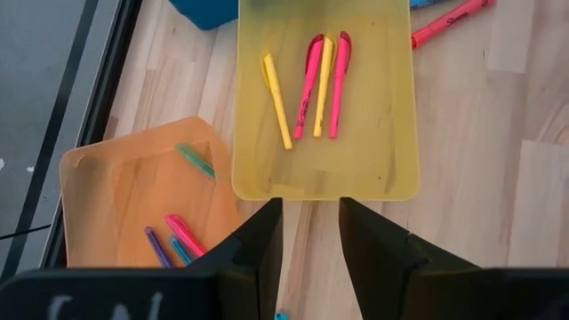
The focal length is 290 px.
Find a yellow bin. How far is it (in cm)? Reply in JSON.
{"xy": [360, 165], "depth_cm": 34.8}
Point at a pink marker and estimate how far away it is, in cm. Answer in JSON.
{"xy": [316, 44], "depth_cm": 36.4}
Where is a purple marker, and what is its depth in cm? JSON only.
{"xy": [164, 260], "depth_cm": 35.6}
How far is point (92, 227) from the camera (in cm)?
35.8
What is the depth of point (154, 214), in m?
0.376
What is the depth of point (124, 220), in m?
0.381
